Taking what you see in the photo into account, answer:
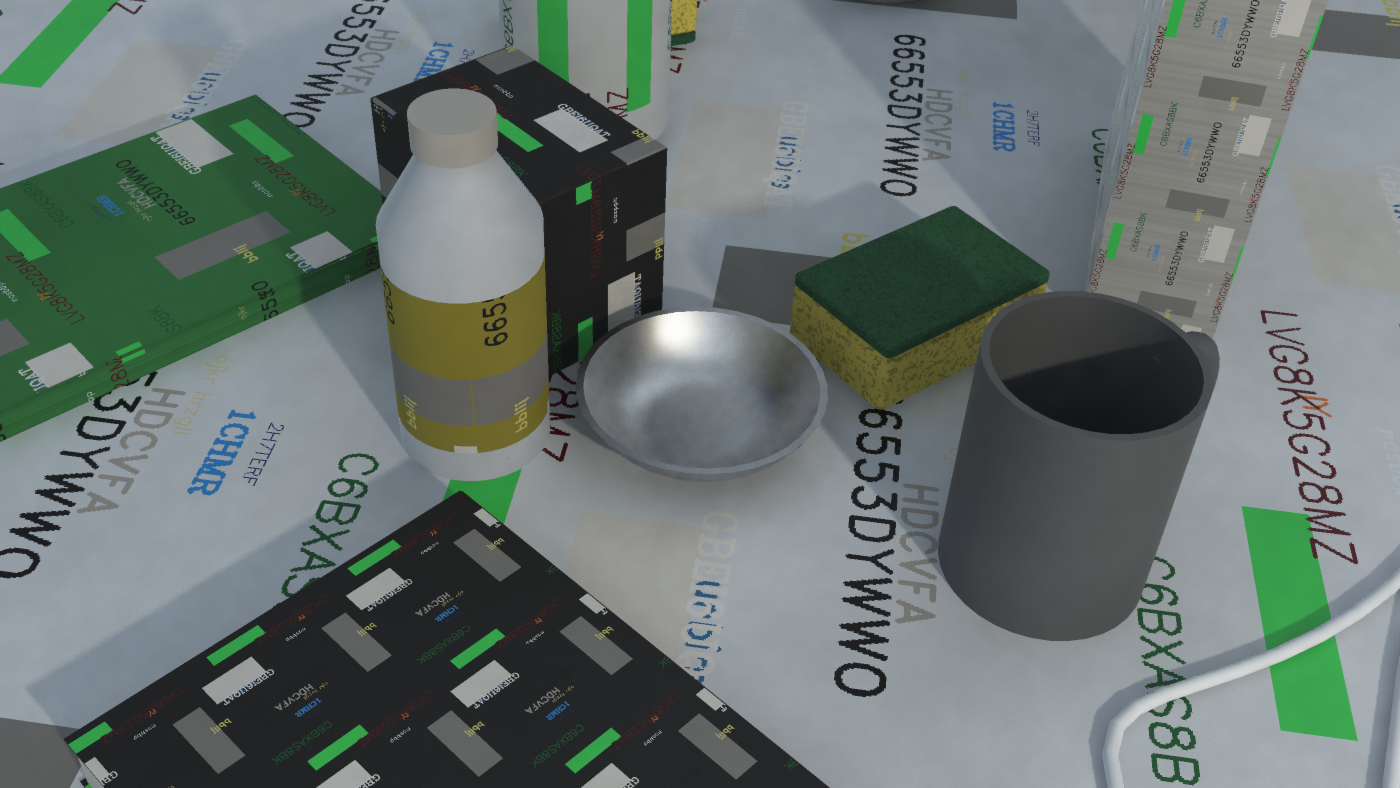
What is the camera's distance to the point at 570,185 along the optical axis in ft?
1.946

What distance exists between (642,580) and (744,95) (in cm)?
34.7

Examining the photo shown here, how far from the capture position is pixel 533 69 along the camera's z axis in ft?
2.156

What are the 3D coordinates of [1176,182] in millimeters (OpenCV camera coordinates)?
(195, -87, 629)

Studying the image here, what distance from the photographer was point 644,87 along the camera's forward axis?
74.5cm

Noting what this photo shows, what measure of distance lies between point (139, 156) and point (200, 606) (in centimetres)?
27.8

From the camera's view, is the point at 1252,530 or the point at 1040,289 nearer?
the point at 1252,530

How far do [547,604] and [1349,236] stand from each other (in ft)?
1.492

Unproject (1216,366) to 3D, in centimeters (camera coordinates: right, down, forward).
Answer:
(18.8, -1.0, 56.1)

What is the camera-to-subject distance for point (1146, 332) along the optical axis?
0.537 meters

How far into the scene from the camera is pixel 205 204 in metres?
0.702

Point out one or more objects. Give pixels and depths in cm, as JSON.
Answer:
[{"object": "mug", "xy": [1061, 490], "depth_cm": 50.2}, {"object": "sponge", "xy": [910, 303], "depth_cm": 63.6}]

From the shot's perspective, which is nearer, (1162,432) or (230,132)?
(1162,432)

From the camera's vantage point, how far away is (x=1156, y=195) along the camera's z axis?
25.01 inches

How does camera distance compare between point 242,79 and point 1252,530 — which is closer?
point 1252,530

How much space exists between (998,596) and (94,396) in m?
0.366

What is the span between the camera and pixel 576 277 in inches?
24.47

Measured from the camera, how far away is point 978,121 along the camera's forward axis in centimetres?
81.1
